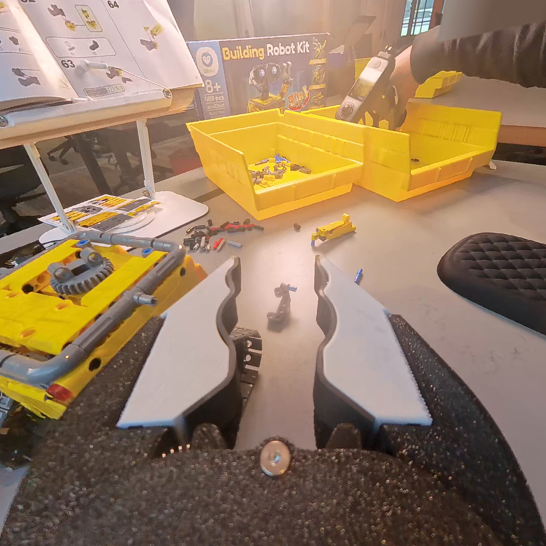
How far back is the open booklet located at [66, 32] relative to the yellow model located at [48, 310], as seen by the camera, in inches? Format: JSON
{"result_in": 7.9}

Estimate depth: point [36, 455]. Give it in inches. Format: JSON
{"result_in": 7.0}

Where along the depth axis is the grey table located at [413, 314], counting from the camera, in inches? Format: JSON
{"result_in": 9.9}

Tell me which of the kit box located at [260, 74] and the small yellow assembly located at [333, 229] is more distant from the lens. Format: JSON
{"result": "kit box"}

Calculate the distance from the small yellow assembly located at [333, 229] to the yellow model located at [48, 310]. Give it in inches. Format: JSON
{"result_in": 12.1}

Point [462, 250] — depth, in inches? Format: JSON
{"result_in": 11.5}

